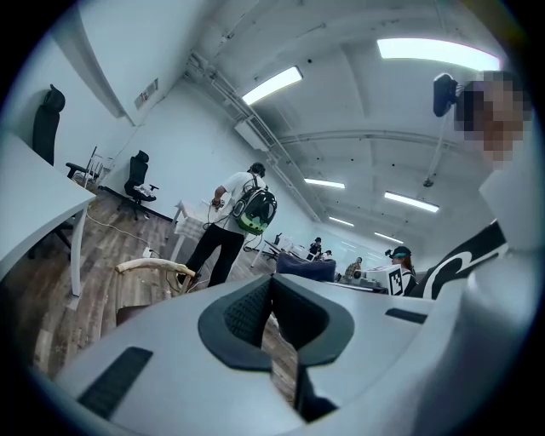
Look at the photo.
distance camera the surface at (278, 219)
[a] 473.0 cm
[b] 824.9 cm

[a] 473.0 cm

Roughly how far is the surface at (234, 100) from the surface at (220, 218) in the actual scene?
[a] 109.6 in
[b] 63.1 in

[a] 109.6 in

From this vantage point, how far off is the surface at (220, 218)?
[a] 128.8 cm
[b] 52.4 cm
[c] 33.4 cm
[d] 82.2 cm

[a] 128.8 cm

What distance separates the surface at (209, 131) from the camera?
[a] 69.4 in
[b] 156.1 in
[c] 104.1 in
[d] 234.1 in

[c] 104.1 in

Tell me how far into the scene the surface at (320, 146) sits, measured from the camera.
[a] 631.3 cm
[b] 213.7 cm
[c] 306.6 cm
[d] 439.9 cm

[c] 306.6 cm

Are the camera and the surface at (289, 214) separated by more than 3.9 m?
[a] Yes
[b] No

[a] Yes

